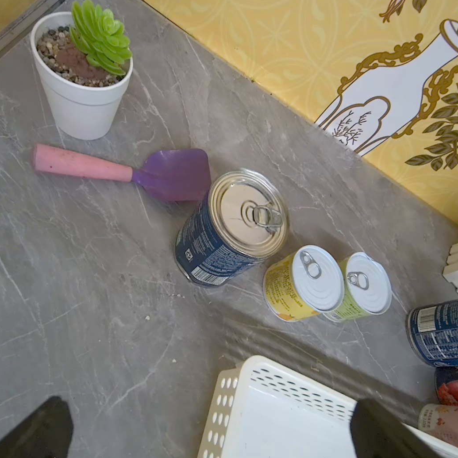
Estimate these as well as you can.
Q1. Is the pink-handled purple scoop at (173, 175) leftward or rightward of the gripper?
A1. Left.

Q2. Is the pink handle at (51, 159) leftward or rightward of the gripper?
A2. Left.

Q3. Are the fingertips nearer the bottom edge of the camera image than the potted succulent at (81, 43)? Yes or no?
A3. Yes.

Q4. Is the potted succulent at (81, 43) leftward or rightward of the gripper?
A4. Left.

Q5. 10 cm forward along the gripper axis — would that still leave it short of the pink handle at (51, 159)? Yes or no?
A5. Yes.

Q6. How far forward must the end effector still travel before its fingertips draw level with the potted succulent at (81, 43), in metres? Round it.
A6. 0.25 m.

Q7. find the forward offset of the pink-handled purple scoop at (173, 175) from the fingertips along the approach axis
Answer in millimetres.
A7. 309 mm.

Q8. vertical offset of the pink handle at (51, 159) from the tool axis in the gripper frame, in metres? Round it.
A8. Up: 0.03 m.

